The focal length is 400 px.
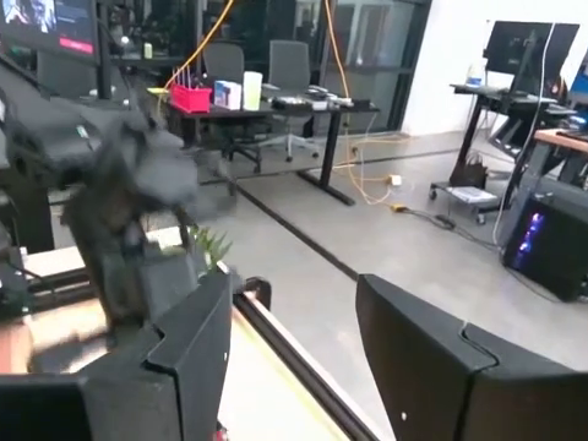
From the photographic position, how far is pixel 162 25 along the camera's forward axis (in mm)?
3584

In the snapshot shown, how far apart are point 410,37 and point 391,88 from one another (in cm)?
66.2

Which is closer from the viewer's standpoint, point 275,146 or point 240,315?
point 240,315

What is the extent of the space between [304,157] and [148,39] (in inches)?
73.36

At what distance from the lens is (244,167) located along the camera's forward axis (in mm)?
3760

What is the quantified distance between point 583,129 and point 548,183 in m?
0.508

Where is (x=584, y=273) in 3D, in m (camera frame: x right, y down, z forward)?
(1.605, 0.295, 2.311)

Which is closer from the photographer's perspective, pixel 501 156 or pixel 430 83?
pixel 501 156

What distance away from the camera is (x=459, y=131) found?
5.816 metres

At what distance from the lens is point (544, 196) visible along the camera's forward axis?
251.7 centimetres

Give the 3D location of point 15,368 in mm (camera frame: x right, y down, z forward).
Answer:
(-377, 200, 505)

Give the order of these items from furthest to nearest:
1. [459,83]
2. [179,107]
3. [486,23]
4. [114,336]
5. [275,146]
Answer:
[486,23]
[275,146]
[459,83]
[179,107]
[114,336]

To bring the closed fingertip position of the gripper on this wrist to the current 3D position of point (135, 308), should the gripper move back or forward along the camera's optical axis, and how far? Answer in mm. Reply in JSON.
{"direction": "forward", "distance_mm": 190}

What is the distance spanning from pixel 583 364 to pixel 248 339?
6.567 ft

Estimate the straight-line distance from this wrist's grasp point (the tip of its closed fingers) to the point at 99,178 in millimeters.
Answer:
239

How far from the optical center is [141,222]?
1.039 feet

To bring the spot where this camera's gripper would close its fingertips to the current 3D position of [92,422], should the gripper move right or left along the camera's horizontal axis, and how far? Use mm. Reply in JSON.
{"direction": "left", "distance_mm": 20}

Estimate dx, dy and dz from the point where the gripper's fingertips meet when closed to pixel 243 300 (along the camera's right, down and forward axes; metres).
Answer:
(-0.091, 0.120, 0.575)

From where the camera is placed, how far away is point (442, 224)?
3.161 metres

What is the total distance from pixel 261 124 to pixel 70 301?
11.104 feet

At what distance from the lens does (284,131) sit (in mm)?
4314

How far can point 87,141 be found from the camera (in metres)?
0.312

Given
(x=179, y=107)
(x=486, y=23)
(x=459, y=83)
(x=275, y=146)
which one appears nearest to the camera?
(x=179, y=107)

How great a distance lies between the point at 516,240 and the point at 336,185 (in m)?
1.487

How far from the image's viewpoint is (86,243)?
307mm

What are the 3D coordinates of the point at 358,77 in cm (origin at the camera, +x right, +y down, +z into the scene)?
(79.2, -178.5, 502.6)

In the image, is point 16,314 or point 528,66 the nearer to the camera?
point 16,314
